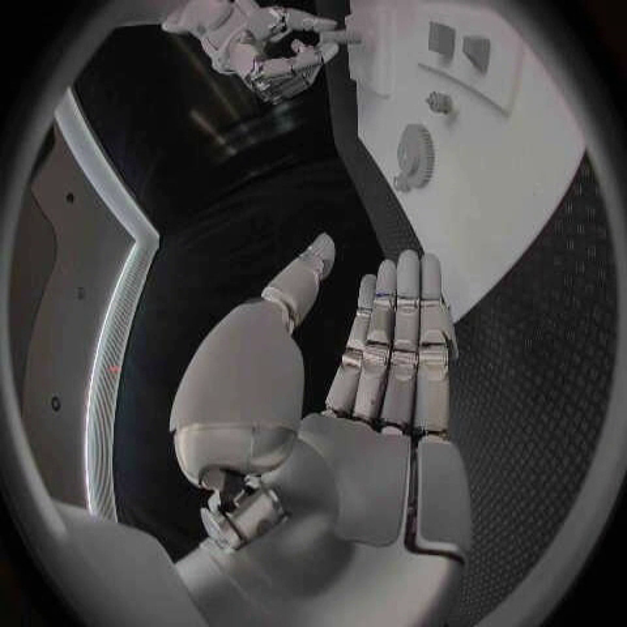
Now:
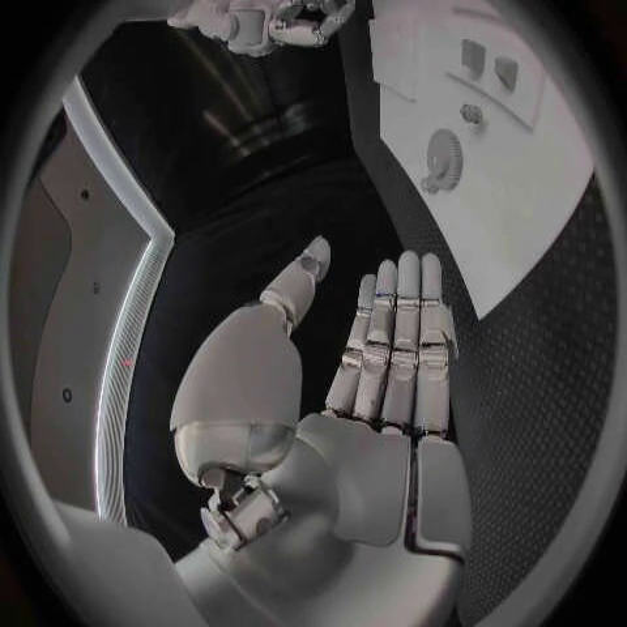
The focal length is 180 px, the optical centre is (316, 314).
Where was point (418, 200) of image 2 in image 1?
[393, 199]
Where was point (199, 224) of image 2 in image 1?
[184, 225]
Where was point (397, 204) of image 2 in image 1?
[375, 204]
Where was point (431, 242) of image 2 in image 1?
[406, 242]
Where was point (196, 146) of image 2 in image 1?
[181, 148]
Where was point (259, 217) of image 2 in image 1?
[244, 218]
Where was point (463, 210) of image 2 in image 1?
[435, 209]
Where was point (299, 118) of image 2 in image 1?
[285, 117]
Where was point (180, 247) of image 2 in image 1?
[166, 249]
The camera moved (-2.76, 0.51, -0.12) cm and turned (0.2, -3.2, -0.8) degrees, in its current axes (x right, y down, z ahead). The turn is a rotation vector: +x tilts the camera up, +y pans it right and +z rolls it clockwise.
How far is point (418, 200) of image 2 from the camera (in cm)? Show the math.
Same point in image 1: (393, 199)
Lens distortion: too large to triangulate
Depth ≈ 24.2 cm
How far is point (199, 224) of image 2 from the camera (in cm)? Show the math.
Same point in image 1: (184, 225)
Lens distortion: too large to triangulate
Depth ≈ 116.5 cm
